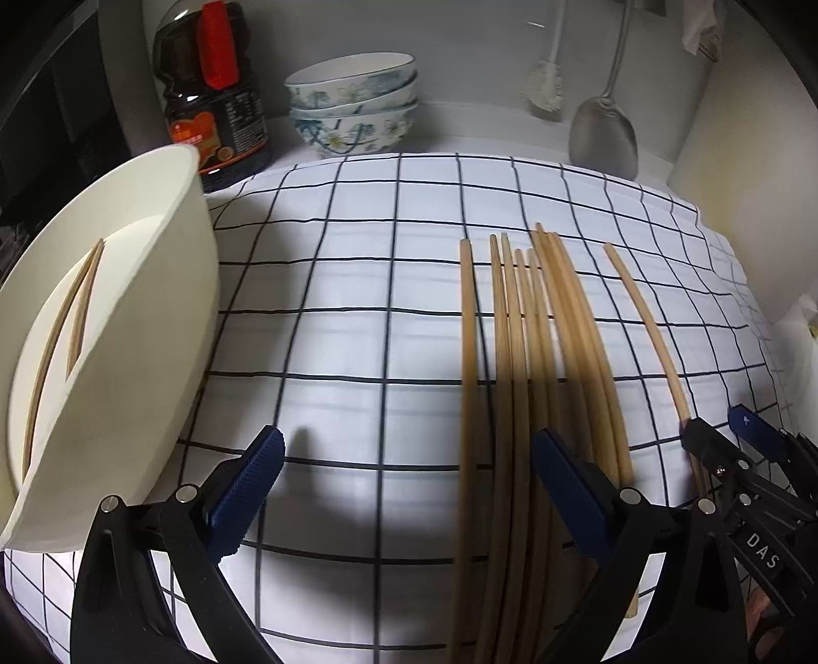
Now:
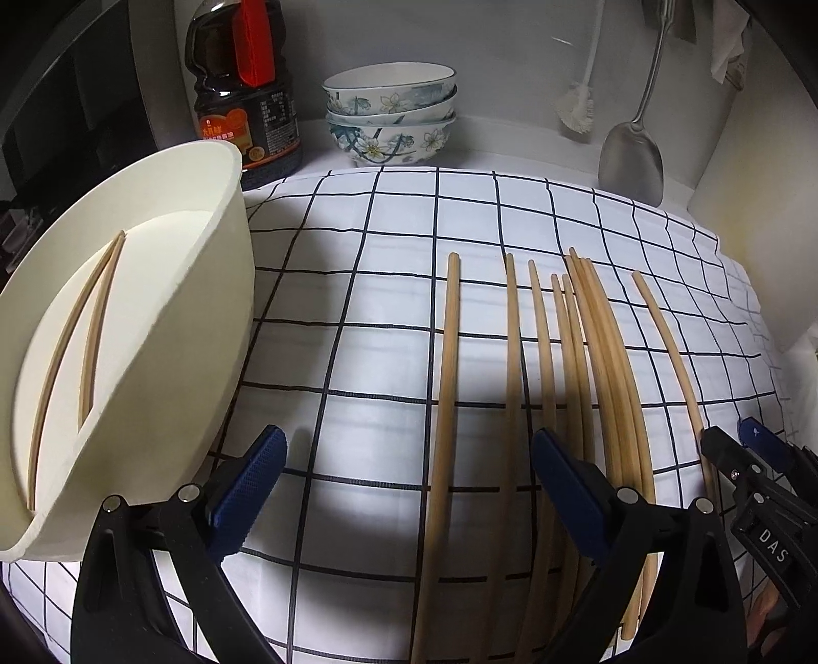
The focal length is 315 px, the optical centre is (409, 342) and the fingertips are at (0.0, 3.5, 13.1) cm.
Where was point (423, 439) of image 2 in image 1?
[378, 418]
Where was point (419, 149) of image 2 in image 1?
[382, 137]
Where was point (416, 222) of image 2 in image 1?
[377, 208]
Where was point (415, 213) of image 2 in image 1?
[376, 199]
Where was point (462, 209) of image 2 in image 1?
[424, 191]
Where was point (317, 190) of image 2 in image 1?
[282, 184]
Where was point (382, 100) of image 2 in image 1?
[339, 91]
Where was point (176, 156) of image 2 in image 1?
[145, 162]
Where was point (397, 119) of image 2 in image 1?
[356, 108]
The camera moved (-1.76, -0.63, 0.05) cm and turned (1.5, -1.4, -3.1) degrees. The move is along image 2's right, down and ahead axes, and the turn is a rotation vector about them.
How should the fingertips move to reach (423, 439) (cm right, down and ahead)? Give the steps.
Same point in image 1: (378, 418)
Lens distortion: small
Without the rotation = (378, 418) rotated by (-1.5, 1.4, 3.1) degrees = (381, 425)
Shift in x = 381 - 423 = -42 px
Pixels from centre = 381 - 409 = -28 px
Depth = (focal length * move right - pixels from centre * move ahead) / shift = (315 * (-1.76) - (-28) * 0.05) / (-42) = (-554.4 - (-1.4)) / (-42) = -553 / (-42) = 13.2 cm
Right of the camera = (x - centre x) * depth / focal length = (423 - 409) * 13.2 / 315 = 0.6 cm
Down from the camera = (y - centre y) * depth / focal length = (439 - 342) * 13.2 / 315 = 4.1 cm
From the fingertips = (right, down, depth) - fingertips = (0.6, 4.1, 13.2) - (0.0, 3.5, 13.1) = (0.6, 0.6, 0.1) cm
Would the fingertips close on that exact spot? yes
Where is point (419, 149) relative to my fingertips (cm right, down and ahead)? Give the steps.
Same point in image 1: (382, 137)
Lens distortion: too large to triangulate
Estimated depth ~ 22.8 cm
Right of the camera ~ 0.9 cm
Down from the camera ~ -16.1 cm
From the fingertips = (right, down, depth) - fingertips = (0.9, -16.1, 22.8) - (0.0, 3.5, 13.1) = (0.9, -19.6, 9.7) cm
Would the fingertips close on that exact spot? no
